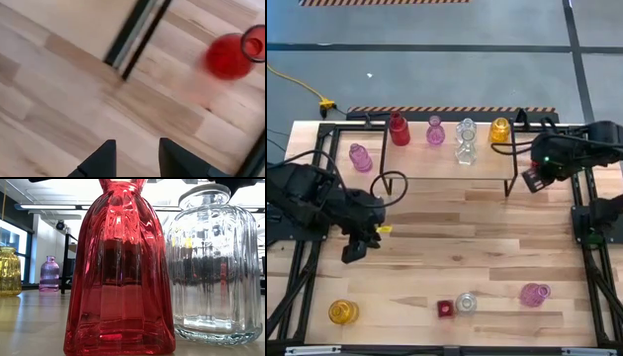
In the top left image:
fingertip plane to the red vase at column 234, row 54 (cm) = 20.0
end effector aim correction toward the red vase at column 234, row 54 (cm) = 14.1 right, 2.1 up
